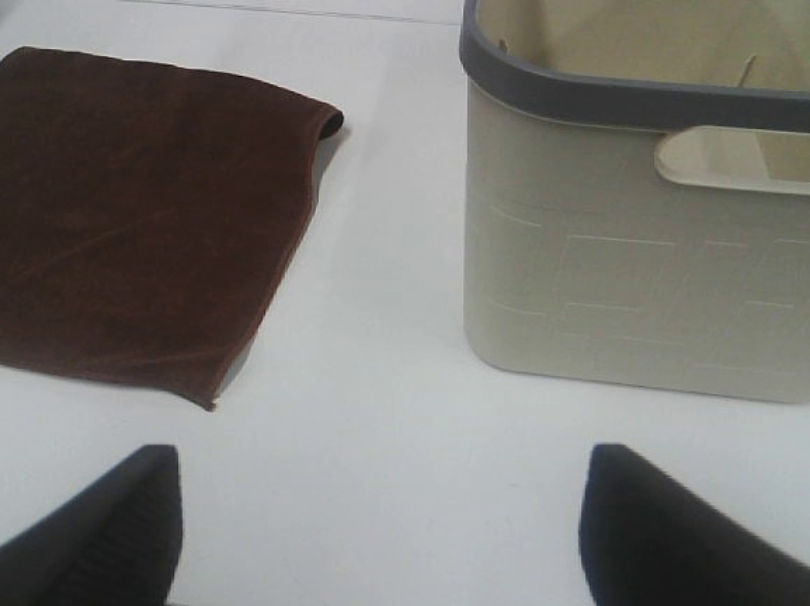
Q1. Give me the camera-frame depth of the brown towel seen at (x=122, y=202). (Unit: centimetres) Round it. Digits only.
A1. 51

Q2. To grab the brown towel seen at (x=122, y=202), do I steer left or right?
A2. left

